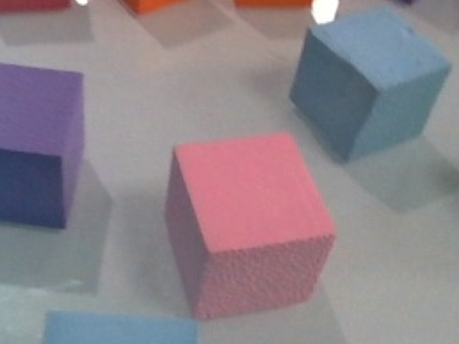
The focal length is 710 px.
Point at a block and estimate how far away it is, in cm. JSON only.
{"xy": [249, 220], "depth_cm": 30.9}
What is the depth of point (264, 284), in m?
0.32
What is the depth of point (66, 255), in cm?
36.5
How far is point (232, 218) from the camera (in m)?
0.31
